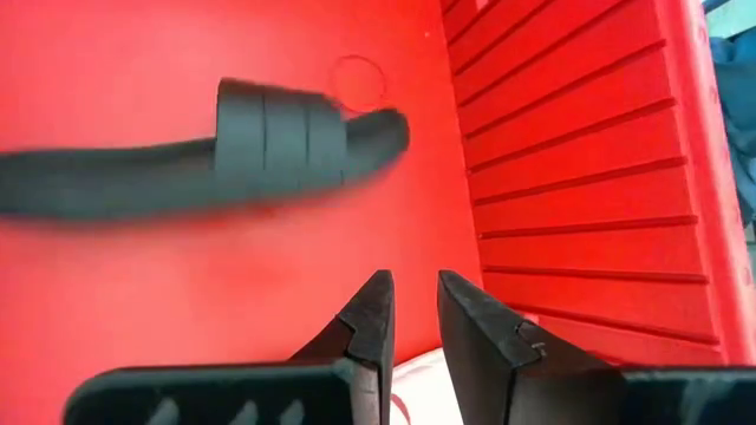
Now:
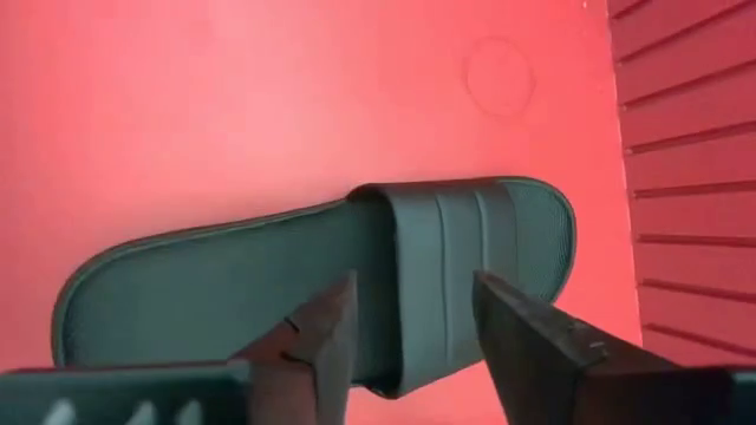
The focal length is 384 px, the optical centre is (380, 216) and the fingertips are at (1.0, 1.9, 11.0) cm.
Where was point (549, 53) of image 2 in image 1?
[399, 68]
